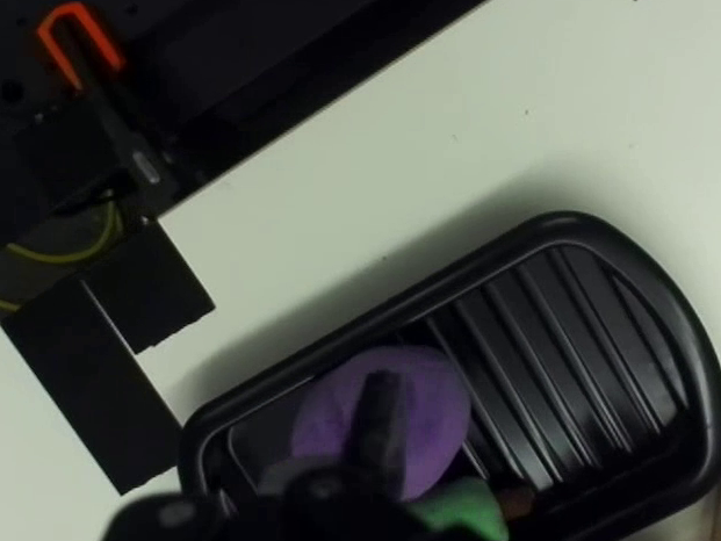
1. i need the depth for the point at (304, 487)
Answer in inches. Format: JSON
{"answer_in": 5}
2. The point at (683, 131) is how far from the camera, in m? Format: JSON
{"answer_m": 0.37}
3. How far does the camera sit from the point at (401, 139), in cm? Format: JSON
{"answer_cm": 40}
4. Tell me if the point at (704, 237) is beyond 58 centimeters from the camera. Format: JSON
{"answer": false}
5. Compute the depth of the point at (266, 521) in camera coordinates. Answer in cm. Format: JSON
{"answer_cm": 12}
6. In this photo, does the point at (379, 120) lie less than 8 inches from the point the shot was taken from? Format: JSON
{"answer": false}
